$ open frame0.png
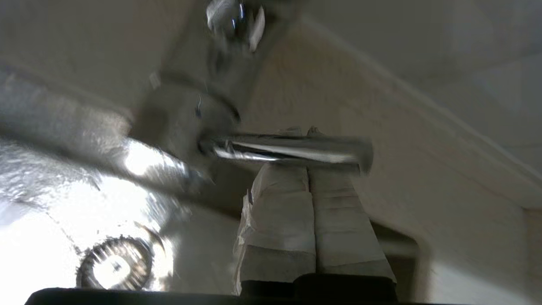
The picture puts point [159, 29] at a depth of 0.221 m.
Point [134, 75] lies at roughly 0.220 m from the camera.
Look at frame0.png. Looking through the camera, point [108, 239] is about 0.346 m away.
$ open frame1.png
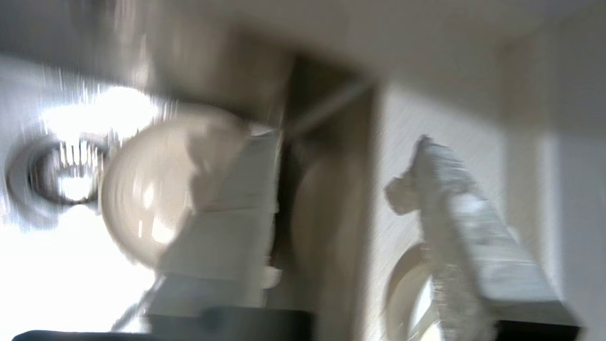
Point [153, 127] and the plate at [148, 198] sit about 0.085 m from each other.
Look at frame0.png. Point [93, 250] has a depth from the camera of 0.336 m.
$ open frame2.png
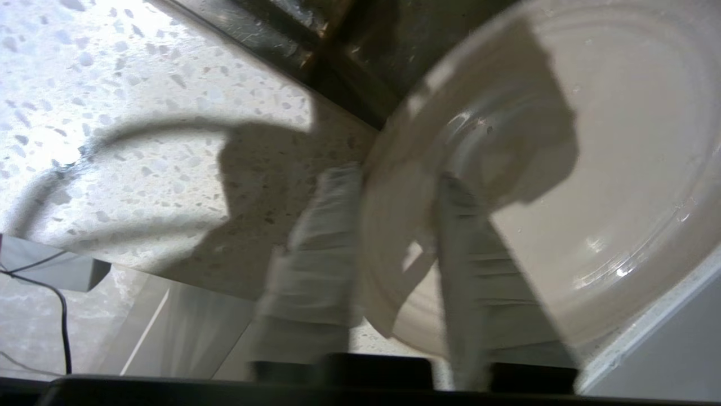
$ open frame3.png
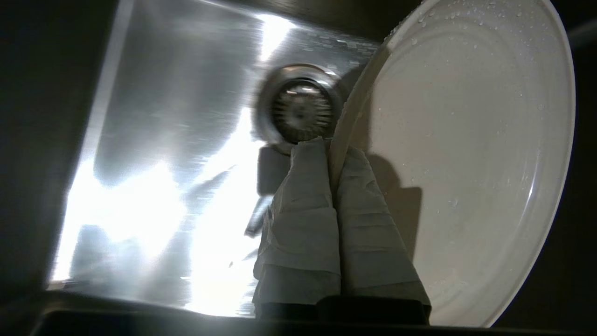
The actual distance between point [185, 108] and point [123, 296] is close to 0.241 m.
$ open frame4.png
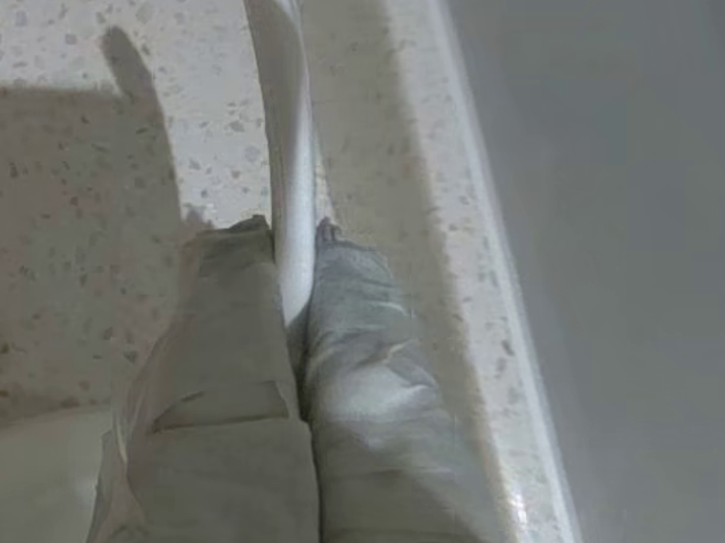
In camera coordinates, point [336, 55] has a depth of 0.252 m.
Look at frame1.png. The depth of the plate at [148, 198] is 0.419 m.
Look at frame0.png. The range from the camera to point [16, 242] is 0.307 m.
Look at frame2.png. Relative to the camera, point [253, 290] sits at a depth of 0.172 m.
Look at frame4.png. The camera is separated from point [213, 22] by 0.249 m.
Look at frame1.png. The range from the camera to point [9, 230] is 0.364 m.
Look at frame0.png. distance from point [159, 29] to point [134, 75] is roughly 0.041 m
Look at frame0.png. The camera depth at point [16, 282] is 0.303 m.
